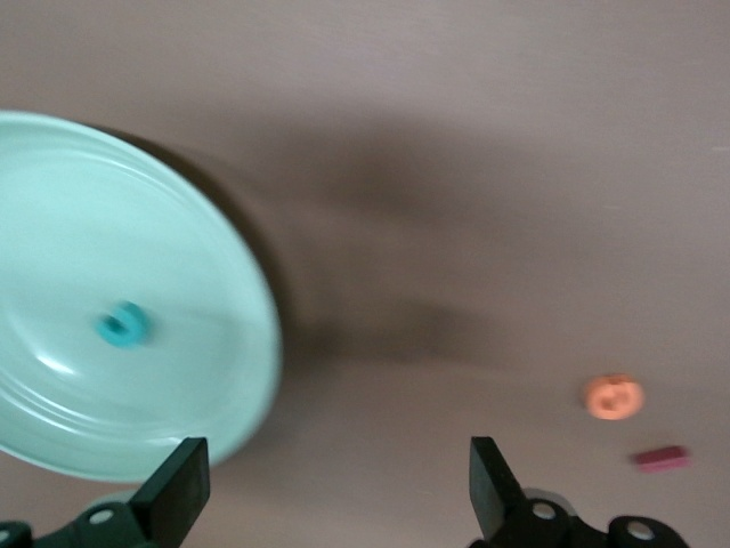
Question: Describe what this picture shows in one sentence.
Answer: A robot gripper's two black fingers are over a plain brownish surface holding a pale green plate with a small blue ring-shaped object on it, with a small round orange object and a small dark pink object off to the right.

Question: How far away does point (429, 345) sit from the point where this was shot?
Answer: about 238 millimetres

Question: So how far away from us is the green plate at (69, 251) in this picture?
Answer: about 219 millimetres

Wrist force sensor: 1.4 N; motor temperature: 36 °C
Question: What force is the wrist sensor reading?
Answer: 1.4 N

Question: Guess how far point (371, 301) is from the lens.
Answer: about 229 millimetres

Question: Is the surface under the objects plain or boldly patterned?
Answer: Plain, with no bold pattern

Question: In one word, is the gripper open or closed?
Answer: Open

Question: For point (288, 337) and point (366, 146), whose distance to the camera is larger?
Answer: point (288, 337)

